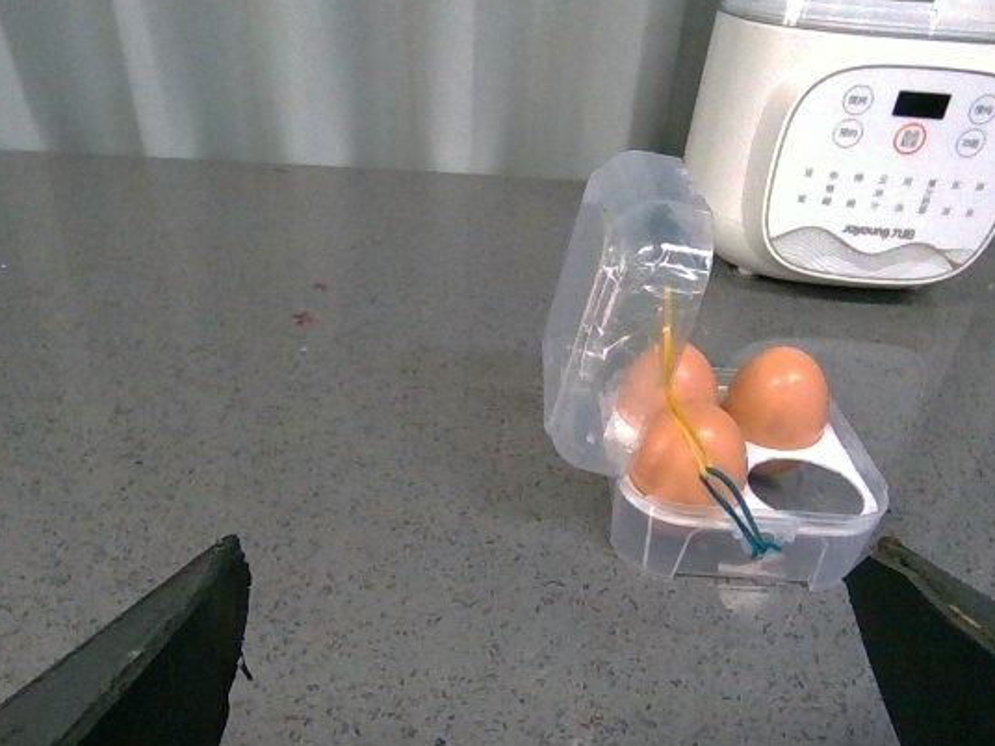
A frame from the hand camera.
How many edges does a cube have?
A cube has 12 edges.
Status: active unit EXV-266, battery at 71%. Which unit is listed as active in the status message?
The active unit is EXV-266.
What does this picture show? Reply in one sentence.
It shows three brown eggs in an open clear plastic holder on a grey speckled surface, with a white appliance behind it and dark gripper fingers at the bottom edges.
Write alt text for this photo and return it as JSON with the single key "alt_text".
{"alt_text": "An open clear plastic egg container with three brown eggs on a speckled grey countertop, near a white kitchen appliance"}
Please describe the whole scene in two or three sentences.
A speckled grey surface fills most of the view, with a pale curtain-like backdrop behind it. On the right, a see-through egg container stands open with three brown eggs and one empty slot, and a white appliance with a control panel sits behind it. Two dark gripper fingers reach in from the lower left and lower right corners.
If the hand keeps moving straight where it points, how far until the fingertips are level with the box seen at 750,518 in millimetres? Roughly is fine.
120
